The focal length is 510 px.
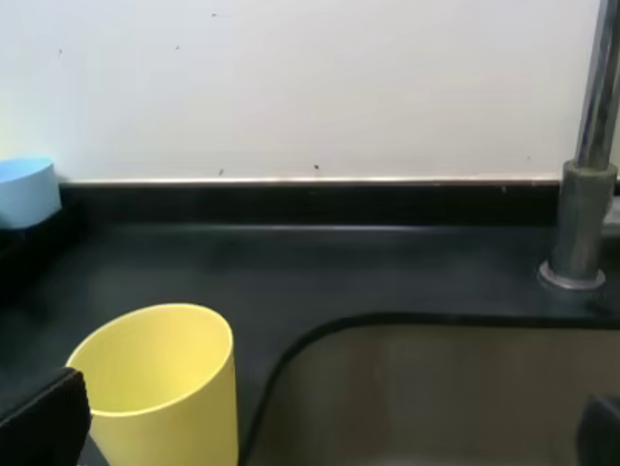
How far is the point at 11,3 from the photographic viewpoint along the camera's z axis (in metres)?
0.484

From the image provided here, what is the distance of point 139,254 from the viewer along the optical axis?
0.495m

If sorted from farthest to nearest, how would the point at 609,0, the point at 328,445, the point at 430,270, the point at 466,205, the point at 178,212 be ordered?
1. the point at 178,212
2. the point at 466,205
3. the point at 430,270
4. the point at 328,445
5. the point at 609,0

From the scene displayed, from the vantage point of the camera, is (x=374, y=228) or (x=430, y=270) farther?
(x=374, y=228)

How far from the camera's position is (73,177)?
1.822ft

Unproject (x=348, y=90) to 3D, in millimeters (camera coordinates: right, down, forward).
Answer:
(36, -131, 463)

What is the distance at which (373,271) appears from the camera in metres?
0.429

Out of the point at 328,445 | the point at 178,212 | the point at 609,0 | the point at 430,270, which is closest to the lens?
the point at 609,0

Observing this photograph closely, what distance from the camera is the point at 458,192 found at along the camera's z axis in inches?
18.45

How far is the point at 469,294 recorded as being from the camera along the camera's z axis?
386mm

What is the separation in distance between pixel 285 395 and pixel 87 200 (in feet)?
1.096

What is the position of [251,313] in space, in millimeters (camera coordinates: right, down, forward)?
(-45, 62, 393)

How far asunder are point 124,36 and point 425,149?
30.2cm

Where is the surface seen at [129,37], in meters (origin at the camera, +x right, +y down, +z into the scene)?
(-0.169, -0.182, 0.478)

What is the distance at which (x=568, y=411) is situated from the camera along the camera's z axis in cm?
36.9

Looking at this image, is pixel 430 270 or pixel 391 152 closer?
pixel 430 270

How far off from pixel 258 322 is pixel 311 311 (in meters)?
0.040

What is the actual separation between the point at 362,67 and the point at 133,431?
35.4 centimetres

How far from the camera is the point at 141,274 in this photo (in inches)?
18.20

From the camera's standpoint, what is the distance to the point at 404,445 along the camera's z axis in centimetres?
40.4

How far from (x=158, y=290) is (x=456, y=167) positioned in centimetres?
29.3

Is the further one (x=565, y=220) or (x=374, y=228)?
(x=374, y=228)

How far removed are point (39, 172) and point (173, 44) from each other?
177mm
